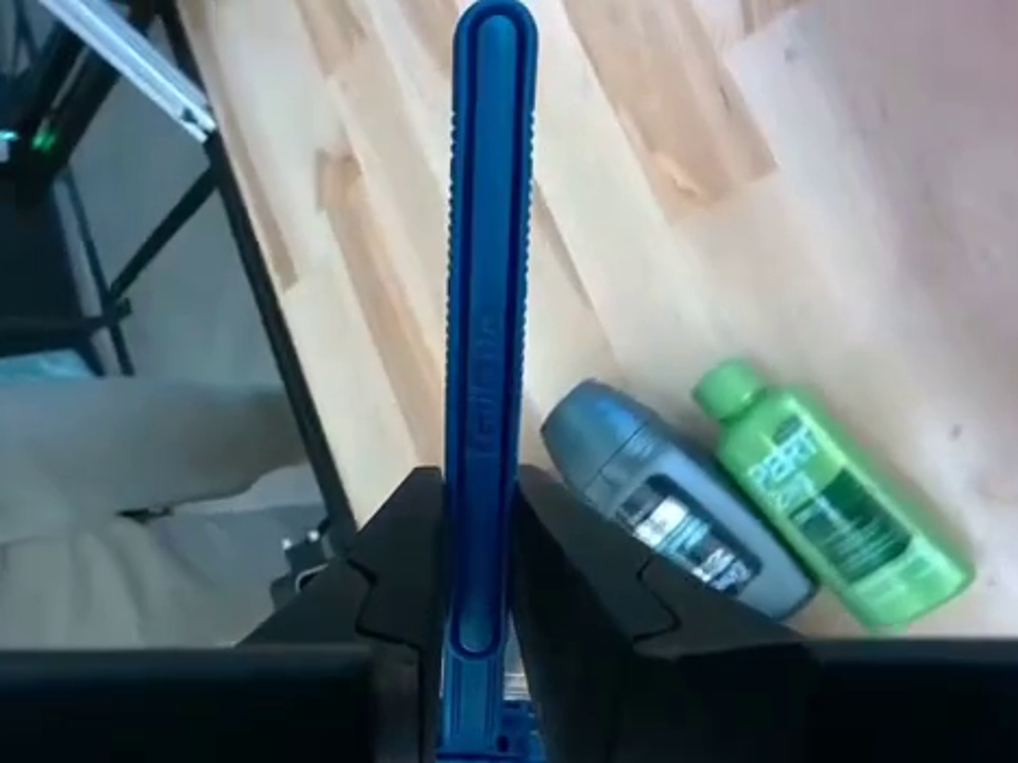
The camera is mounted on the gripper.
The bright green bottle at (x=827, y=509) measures 3.5 cm across.
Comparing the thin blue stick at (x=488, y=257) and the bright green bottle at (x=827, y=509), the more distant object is the bright green bottle.
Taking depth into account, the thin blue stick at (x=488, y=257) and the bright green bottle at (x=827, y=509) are 19.9 cm apart.
